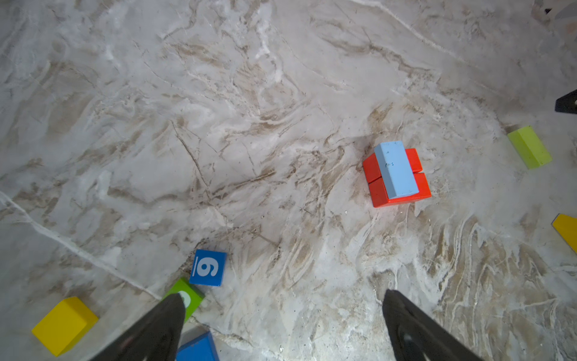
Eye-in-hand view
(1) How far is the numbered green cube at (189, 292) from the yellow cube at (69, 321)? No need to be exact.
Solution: The numbered green cube at (189, 292) and the yellow cube at (69, 321) are 4 in apart.
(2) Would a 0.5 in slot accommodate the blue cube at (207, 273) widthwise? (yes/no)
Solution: No.
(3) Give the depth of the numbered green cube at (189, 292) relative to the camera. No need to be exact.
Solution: From the look of it, the numbered green cube at (189, 292) is 8 in from the camera.
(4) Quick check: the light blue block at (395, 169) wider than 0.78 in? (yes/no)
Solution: Yes.
